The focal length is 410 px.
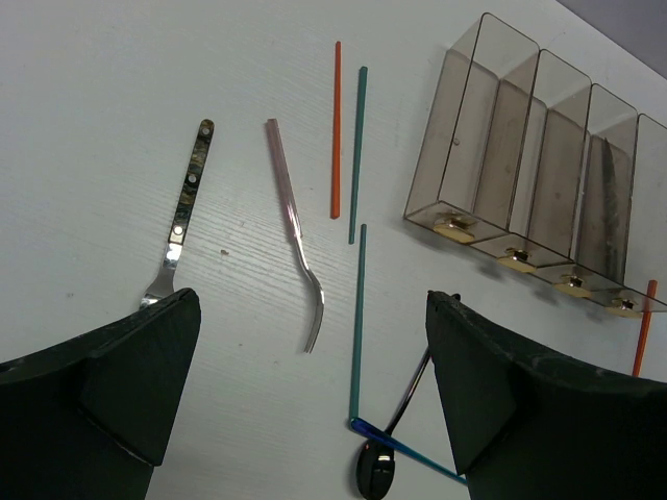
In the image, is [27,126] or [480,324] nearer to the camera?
[480,324]

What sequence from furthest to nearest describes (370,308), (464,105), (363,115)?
(464,105) → (363,115) → (370,308)

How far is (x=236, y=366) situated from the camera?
341 millimetres

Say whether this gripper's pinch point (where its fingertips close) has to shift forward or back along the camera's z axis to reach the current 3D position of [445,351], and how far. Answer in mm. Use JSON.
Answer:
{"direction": "back", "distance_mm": 25}

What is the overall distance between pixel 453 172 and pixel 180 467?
383 millimetres

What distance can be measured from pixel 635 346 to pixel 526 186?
24.5 cm

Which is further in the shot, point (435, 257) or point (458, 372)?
point (435, 257)

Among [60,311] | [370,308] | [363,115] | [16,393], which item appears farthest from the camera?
[363,115]

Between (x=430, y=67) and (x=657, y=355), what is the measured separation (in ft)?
1.502

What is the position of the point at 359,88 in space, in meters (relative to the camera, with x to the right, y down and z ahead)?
(0.034, -0.171, 0.421)

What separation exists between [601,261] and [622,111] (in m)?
0.182

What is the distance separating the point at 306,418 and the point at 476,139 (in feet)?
1.151

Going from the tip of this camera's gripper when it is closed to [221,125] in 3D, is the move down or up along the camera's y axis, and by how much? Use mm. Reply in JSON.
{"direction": "up", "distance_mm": 132}

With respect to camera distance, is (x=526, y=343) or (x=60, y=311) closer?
(x=526, y=343)

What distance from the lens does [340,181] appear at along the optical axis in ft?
1.303

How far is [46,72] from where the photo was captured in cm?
32.5

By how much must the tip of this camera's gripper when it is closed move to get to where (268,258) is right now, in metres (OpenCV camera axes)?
(-0.045, -0.012, 0.214)

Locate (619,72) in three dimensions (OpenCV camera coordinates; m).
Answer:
(0.418, -0.258, 0.575)

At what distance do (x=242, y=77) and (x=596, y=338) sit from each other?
1.614ft

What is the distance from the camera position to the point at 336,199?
39.1 centimetres

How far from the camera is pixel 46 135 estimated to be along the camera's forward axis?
318 millimetres

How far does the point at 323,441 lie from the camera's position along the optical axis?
356 mm

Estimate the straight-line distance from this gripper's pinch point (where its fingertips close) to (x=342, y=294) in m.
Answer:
0.235

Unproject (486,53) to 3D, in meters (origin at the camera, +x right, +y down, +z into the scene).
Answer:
(0.184, -0.229, 0.463)

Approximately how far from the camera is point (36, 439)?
0.222ft

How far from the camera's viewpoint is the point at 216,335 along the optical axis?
0.340 m

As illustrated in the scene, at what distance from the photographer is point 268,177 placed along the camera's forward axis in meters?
0.375
